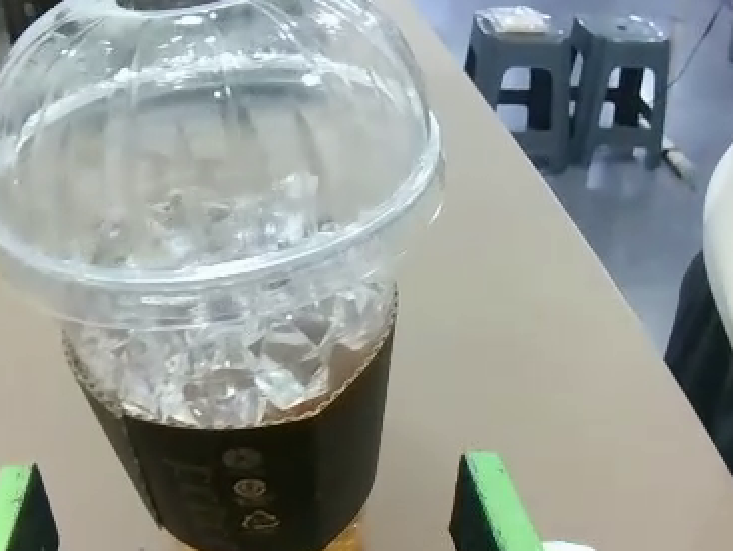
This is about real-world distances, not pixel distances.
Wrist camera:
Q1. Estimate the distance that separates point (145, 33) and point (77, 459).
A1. The segment joining point (145, 33) and point (77, 459) has a length of 19.3 centimeters.

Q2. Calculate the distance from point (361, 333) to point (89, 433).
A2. Straight-line distance, point (361, 333) to point (89, 433): 17.1 centimeters.

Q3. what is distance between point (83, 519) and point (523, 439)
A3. Point (83, 519) and point (523, 439) are 16.3 centimeters apart.

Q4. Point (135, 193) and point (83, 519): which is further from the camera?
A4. When point (135, 193) and point (83, 519) are compared by camera distance, the farther is point (83, 519).

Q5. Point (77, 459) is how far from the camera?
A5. From where the picture was taken, point (77, 459) is about 25.2 centimeters away.

